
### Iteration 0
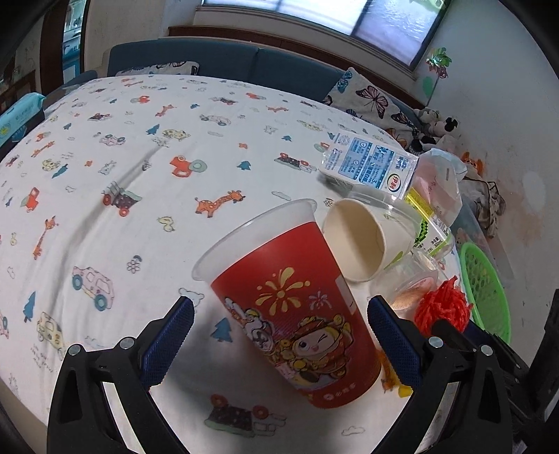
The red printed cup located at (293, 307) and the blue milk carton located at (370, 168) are 19 centimetres apart.

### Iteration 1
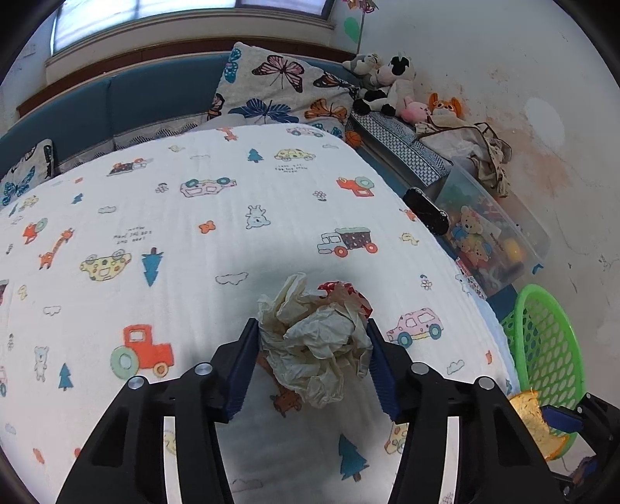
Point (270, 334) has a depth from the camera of 11 centimetres.
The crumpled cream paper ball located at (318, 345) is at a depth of 10 centimetres.
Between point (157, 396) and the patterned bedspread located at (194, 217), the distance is 15 centimetres.

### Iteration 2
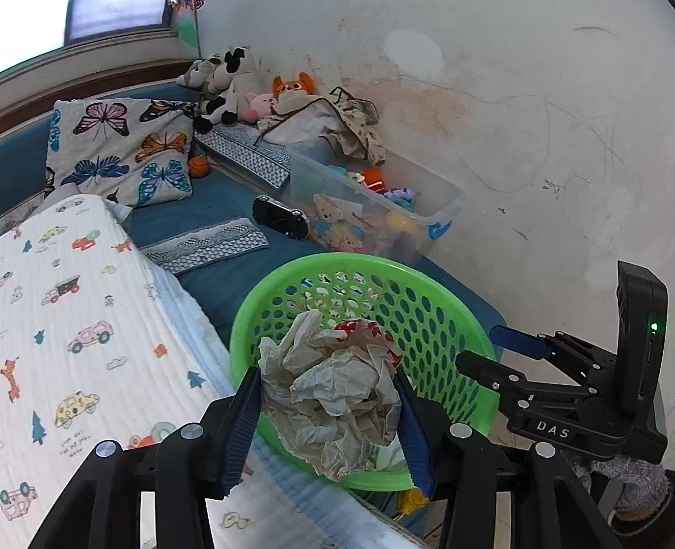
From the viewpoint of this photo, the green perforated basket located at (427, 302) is 37 centimetres away.
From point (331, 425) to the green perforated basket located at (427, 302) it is 30 centimetres.
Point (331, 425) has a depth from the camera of 9 centimetres.

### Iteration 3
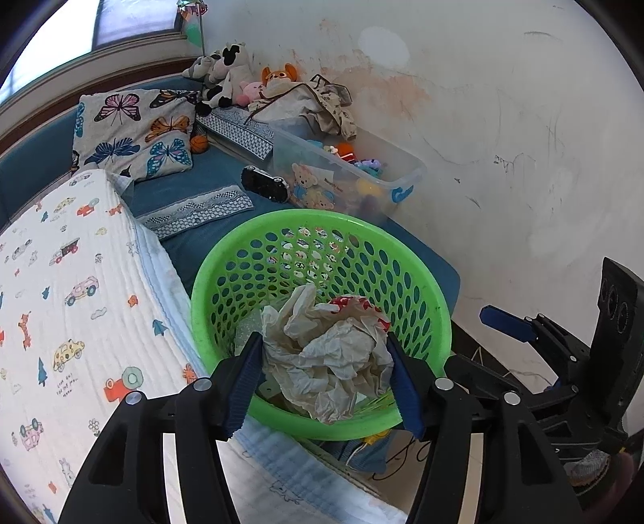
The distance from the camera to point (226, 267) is 26 centimetres.
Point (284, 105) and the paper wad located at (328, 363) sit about 94 centimetres from each other.
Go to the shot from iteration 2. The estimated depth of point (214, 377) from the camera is 22 centimetres.
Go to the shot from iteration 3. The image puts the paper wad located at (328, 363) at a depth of 10 centimetres.
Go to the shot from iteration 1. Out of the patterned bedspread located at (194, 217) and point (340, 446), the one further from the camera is the patterned bedspread located at (194, 217).
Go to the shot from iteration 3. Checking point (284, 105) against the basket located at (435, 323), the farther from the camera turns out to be point (284, 105).
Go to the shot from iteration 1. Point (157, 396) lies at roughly 6 centimetres from the camera.
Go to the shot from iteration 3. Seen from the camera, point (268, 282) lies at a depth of 36 centimetres.
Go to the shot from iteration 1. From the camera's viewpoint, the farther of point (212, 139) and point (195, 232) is point (212, 139).
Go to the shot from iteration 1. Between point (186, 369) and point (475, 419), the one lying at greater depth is point (186, 369).
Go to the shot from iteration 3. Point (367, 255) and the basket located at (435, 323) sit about 13 centimetres from each other.
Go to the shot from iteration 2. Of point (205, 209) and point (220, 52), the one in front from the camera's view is point (205, 209).
